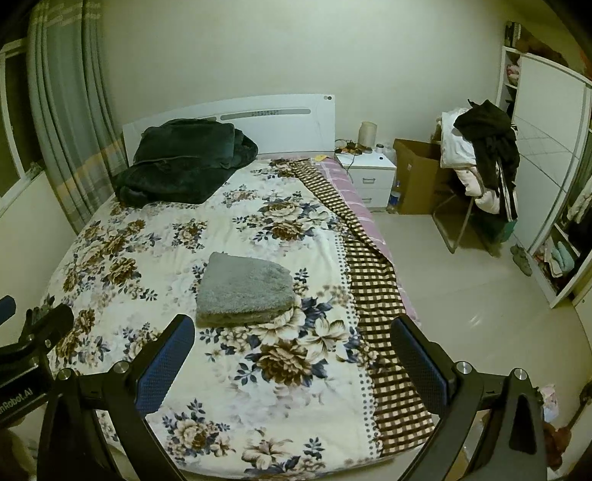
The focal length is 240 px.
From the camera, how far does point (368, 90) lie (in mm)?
1474

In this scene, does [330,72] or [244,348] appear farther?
[330,72]

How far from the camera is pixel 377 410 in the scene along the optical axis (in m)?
0.470

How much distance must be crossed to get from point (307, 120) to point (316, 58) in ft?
1.639

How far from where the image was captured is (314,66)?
1346 millimetres

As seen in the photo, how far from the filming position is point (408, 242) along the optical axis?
1.629 metres

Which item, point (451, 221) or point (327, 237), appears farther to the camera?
point (451, 221)

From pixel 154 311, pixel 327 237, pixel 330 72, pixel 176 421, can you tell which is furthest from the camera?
pixel 330 72

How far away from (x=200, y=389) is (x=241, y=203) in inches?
34.56

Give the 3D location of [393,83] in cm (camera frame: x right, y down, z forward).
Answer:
(76.3, -123.7, 142.7)

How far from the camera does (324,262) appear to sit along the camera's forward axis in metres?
0.844

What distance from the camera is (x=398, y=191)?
5.805 ft

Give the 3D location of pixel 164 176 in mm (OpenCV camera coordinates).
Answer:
(-738, -367, 1145)

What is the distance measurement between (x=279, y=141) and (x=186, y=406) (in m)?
1.676

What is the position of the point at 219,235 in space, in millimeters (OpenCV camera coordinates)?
(-329, -21, 972)

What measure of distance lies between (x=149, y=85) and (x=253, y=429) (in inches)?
83.44

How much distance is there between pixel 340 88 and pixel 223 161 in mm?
1019

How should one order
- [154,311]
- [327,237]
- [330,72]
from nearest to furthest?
[154,311] → [327,237] → [330,72]

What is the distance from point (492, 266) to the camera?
4.641ft

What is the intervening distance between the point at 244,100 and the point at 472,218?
2227mm

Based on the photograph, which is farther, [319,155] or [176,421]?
[319,155]

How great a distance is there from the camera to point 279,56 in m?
1.274

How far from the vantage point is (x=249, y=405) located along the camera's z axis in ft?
1.636
